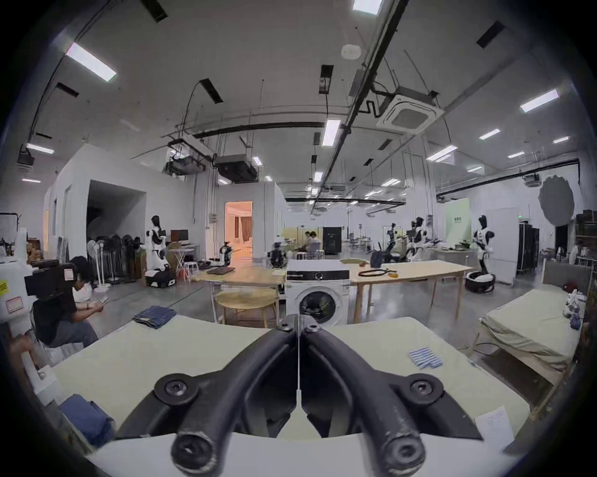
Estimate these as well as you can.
Query: How much distance separates the camera from the spot at pixel (395, 247) (feet)? Digits only.
Result: 20.8
Query: Say which is nearer to the lens: the spot at pixel (190, 265) or the spot at pixel (450, 196).
Result: spot at pixel (190, 265)
Query: Can you tell if the spot at pixel (378, 346) is closer to the camera than the spot at pixel (261, 273)? (Y/N)
Result: Y
Query: Quick one: depth of the spot at pixel (206, 163) (feet)? Digits only.
Result: 18.8
Query: how about the spot at pixel (295, 102), is it farther than 33 feet from the camera
(Y/N)
Result: N
Query: Between the spot at pixel (206, 163) and the spot at pixel (295, 102), how far is it (feet)? Digits only.
Result: 12.7
Query: Between the spot at pixel (378, 346) and the spot at pixel (395, 247), what's the distance (feet)? Digits only.
Result: 21.3
Query: Determine the distance from the spot at pixel (190, 265) to the spot at pixel (261, 273). Answer in feet. Digits only.
Result: 10.3
